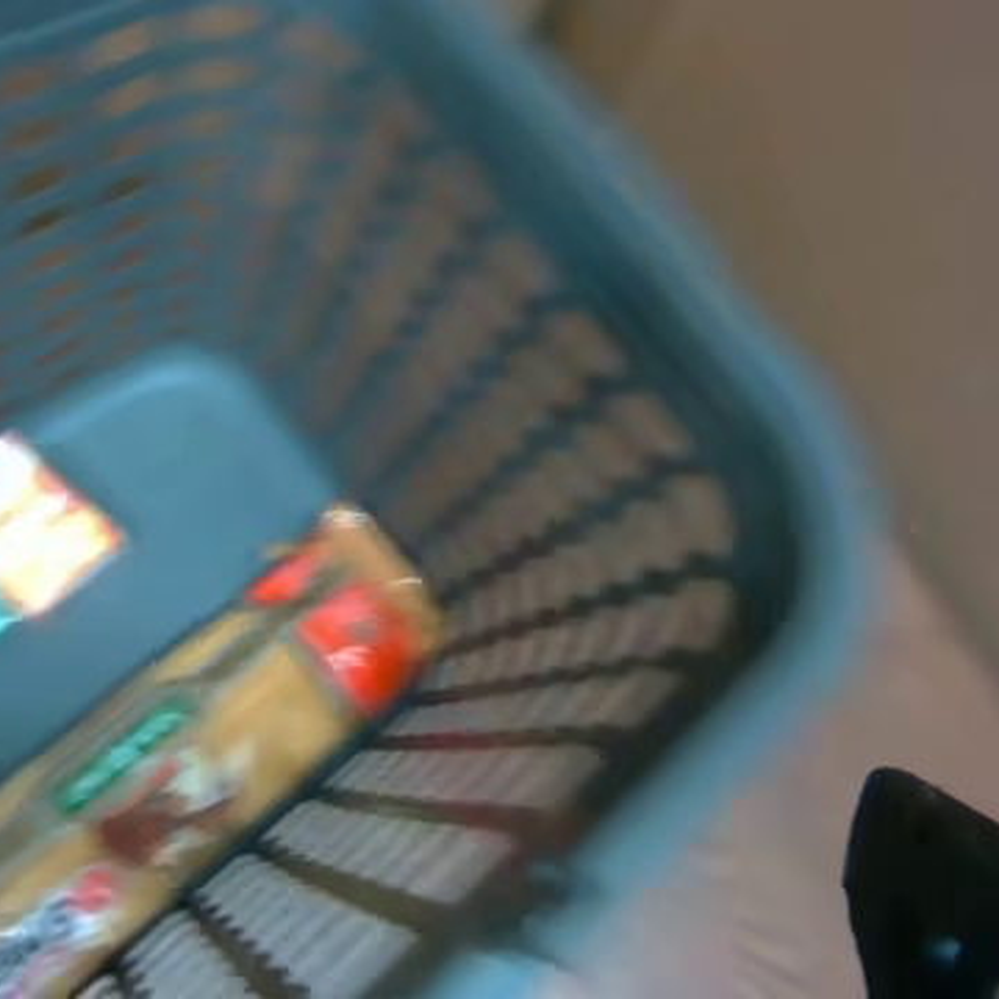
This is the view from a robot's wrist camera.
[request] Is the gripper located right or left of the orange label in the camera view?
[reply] right
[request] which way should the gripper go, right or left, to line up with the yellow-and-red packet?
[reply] left
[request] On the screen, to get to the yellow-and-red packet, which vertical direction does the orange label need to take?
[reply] down
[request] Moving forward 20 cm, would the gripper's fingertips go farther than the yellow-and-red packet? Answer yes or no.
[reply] No.
